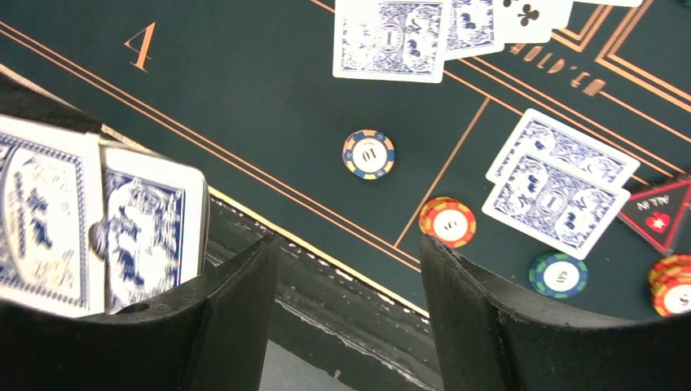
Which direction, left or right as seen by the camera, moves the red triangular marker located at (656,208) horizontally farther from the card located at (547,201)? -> Right.
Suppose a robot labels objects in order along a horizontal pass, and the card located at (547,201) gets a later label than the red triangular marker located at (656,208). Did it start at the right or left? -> Right.
